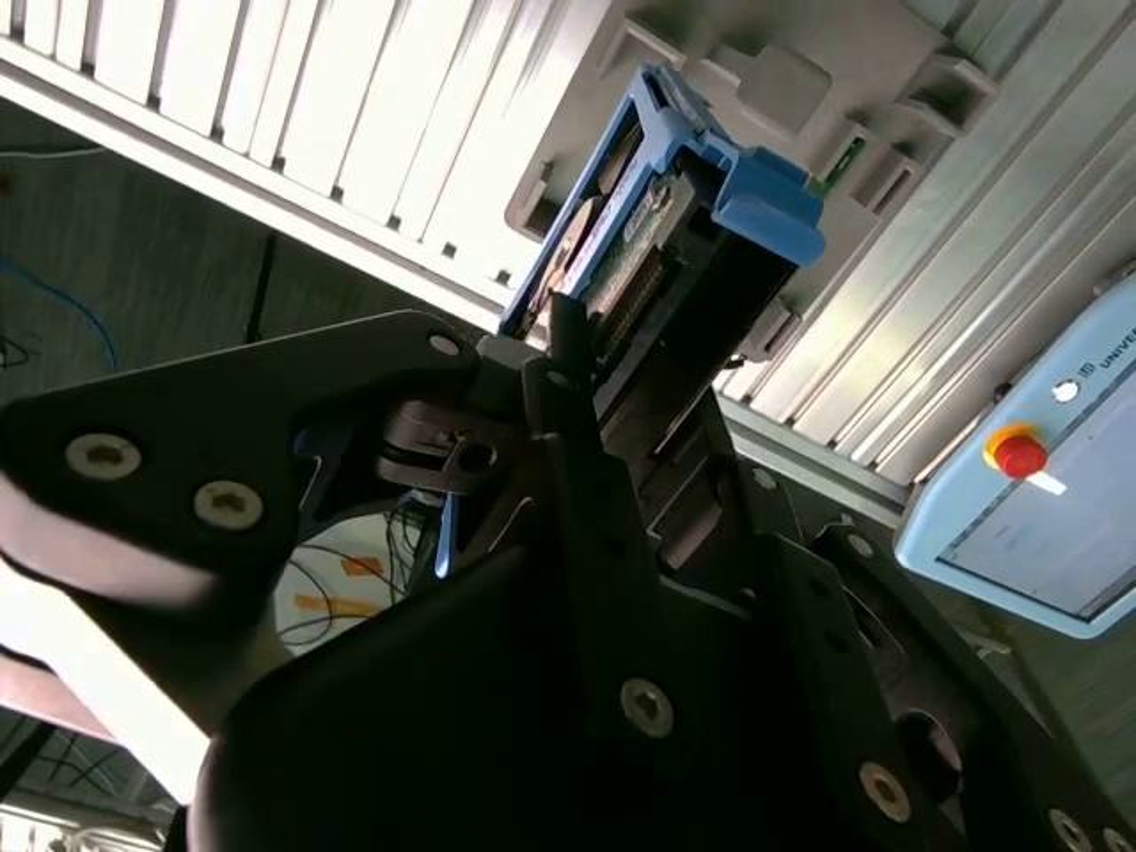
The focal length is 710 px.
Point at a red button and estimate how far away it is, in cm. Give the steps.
Pixel: (1019, 457)
Edges: (998, 467), (1041, 446)
Apparent size = sqrt((1041 - 998)^2 + (467 - 446)^2) = 48 px
Actual size: about 3.0 cm
Distance = focal length * actual size / apparent size = 710 * 3.0 / 48 = 44.4 cm
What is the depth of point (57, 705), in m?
0.081
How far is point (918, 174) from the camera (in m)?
0.400
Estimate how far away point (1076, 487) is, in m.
0.505
